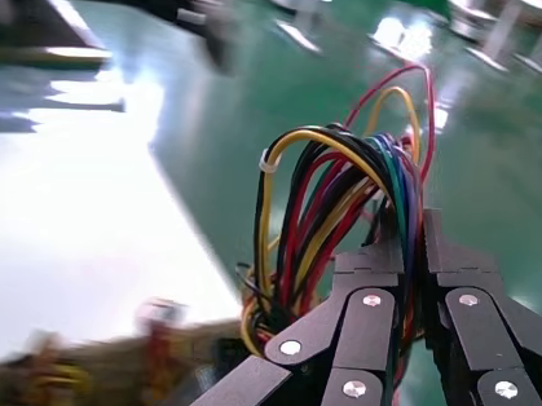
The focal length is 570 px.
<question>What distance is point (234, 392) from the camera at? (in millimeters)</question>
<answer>~90 mm.</answer>
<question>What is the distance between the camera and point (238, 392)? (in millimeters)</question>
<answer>~90 mm.</answer>
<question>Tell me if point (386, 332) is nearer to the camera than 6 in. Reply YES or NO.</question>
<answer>YES.</answer>
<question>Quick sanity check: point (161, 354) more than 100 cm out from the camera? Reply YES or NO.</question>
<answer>NO.</answer>
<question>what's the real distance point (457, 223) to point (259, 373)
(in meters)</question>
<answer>~2.714 m.</answer>
